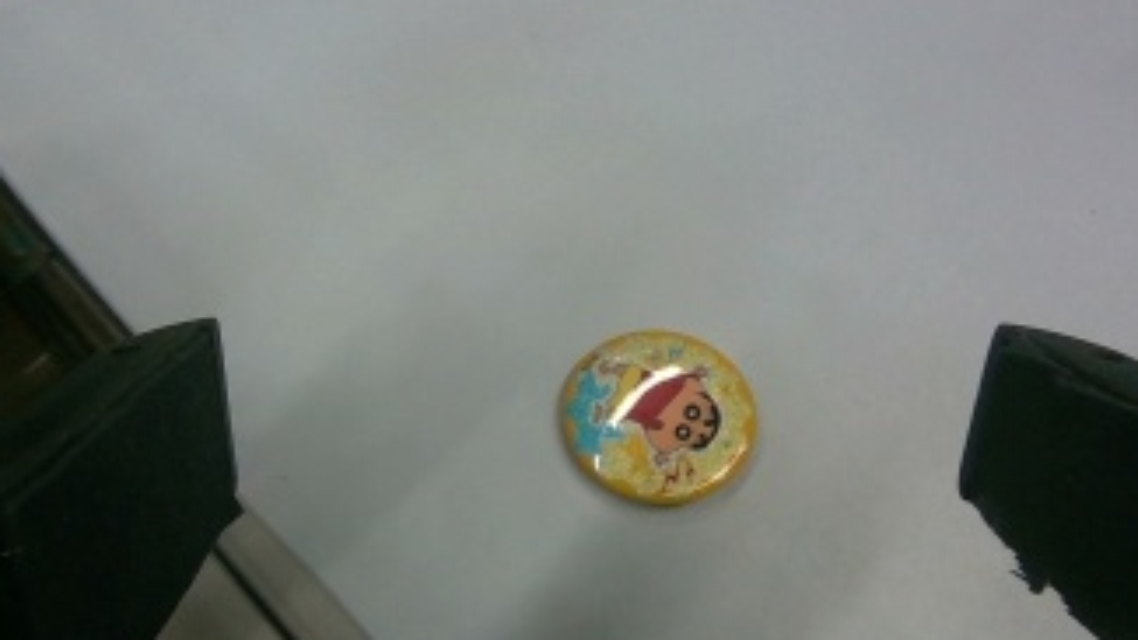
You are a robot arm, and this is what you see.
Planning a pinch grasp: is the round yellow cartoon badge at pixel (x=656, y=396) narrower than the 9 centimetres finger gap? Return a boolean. True
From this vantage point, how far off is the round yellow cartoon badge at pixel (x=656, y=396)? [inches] 7 inches.
